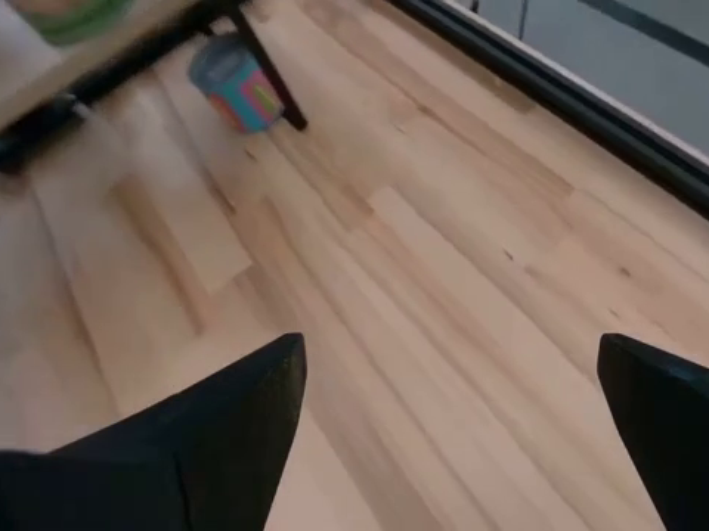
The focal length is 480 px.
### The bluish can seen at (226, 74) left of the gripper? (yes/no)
Yes

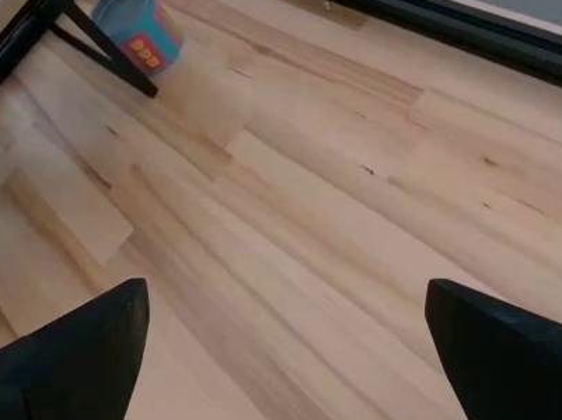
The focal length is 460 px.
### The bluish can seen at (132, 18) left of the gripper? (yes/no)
Yes

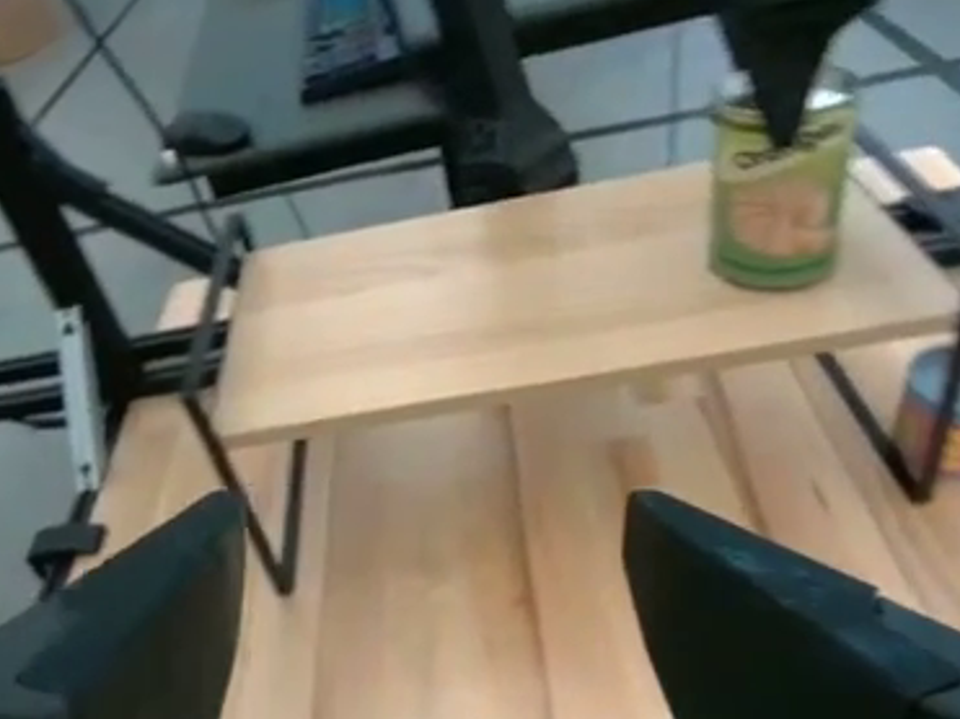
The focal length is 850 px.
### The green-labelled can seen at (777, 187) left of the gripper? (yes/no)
No

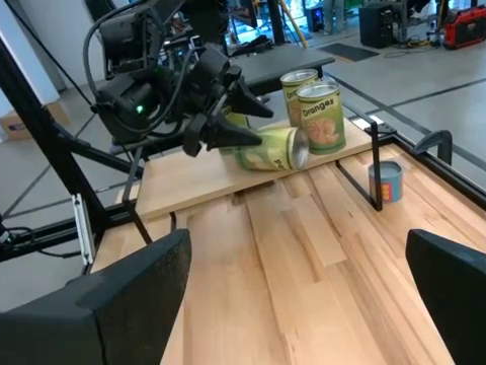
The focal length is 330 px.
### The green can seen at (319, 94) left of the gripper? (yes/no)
No

